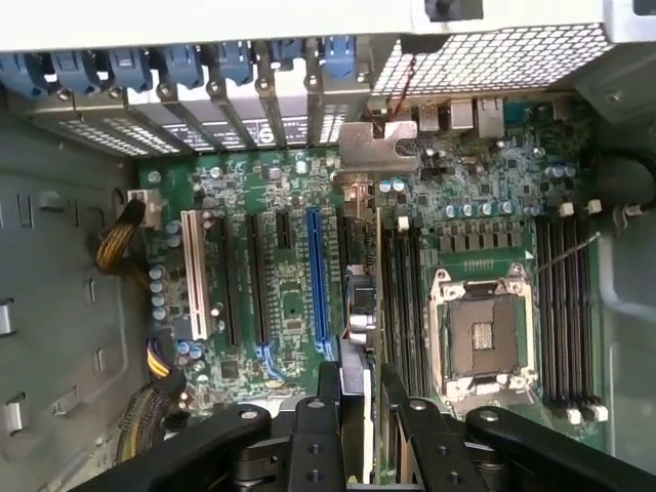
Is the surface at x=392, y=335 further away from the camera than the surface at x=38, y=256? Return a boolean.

True

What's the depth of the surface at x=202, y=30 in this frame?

124 mm or so.

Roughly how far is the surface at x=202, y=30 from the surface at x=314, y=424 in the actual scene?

My estimate is 119 mm.

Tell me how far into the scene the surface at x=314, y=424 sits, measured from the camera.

It's roughly 97 mm from the lens.

